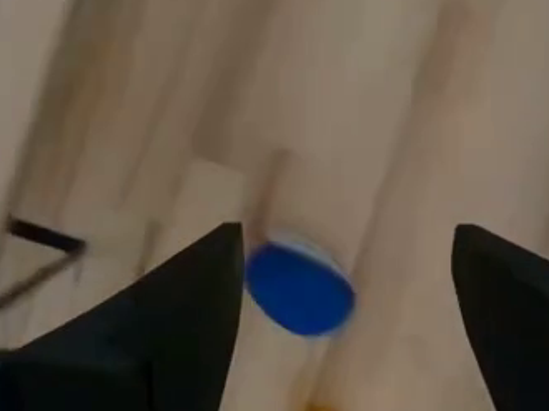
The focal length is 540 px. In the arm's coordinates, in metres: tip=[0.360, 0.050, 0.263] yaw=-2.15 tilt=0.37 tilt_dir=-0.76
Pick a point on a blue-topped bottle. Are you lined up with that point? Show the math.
Blue-topped bottle: pixel (300, 290)
Spot straight below the gripper: (298, 193)
Gap right in the picture ~ -0.003 m
Gap up in the picture ~ -0.049 m
Picture right, in the arm's axes = (cos(yaw), sin(yaw)) = (cos(-2.15), sin(-2.15)) = (-0.547, -0.837)
Picture up, in the arm's axes = (-sin(yaw), cos(yaw)) = (0.837, -0.547)
Move = gap right * picture right + gap up * picture up = -0.003 * (-0.547, -0.837) + (-0.049) * (0.837, -0.547) = (-0.039, 0.029) m
Goal = tip + move = (0.360, 0.050) + (-0.039, 0.029) = (0.321, 0.079) m
Distance to move = sqrt((-0.039)**2 + 0.029**2) = 0.049 m
Lined up (within 0.02 m)? 0.049 >= 0.02, so no
